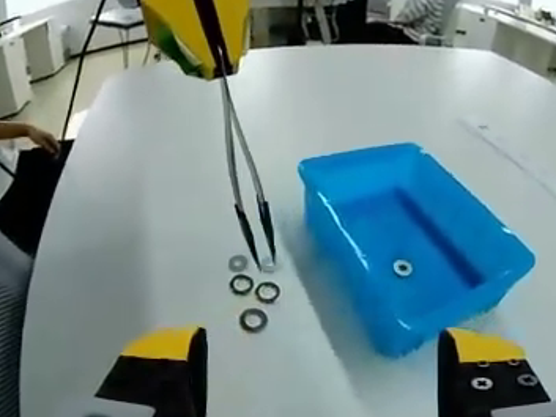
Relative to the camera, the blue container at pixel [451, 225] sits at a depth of 10.2 in.
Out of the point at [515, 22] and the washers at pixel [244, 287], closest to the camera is the washers at pixel [244, 287].
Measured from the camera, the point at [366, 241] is 10.7 in away.
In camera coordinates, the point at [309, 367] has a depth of 7.6 in.
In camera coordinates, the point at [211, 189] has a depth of 13.1 in.
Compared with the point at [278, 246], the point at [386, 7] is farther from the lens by 131.2 in.
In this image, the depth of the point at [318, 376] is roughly 7.4 in.
